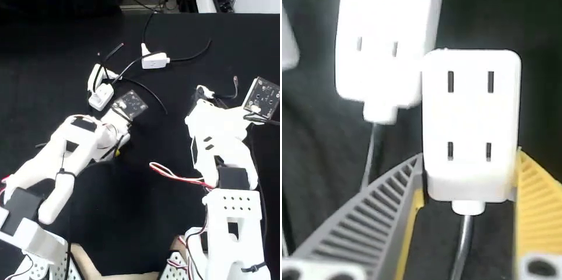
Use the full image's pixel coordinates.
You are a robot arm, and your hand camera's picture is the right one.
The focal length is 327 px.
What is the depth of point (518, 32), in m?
0.117
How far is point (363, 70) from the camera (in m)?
0.108
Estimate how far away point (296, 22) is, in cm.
12.8
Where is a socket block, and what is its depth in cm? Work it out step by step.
Location: (470, 133)
Edges: (468, 215), (472, 50)
Span in the image = √((472 − 468)² + (215 − 50)²) = 165 px
Real span ≈ 5.5 cm
Distance from the camera = focal length × real span / span in the image = 327 × 5.5 / 165 = 10.9 cm
